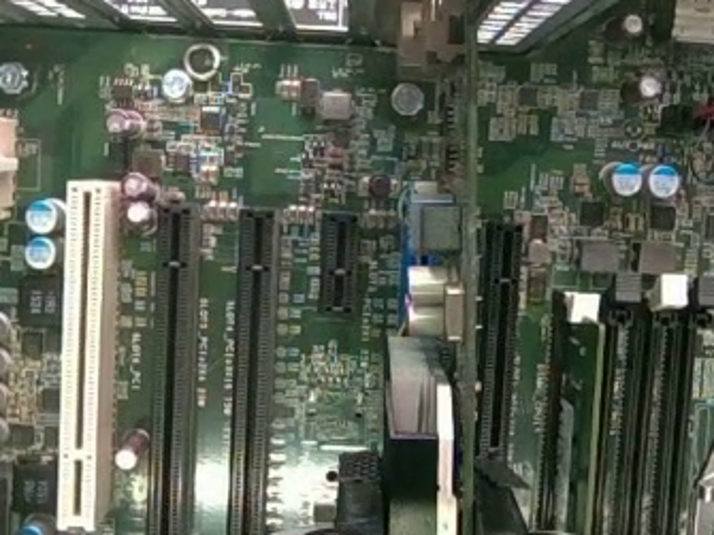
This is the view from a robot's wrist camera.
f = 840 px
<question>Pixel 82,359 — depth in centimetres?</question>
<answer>20.9</answer>
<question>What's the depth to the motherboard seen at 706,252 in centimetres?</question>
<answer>21.5</answer>
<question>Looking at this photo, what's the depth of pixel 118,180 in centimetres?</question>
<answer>21.4</answer>
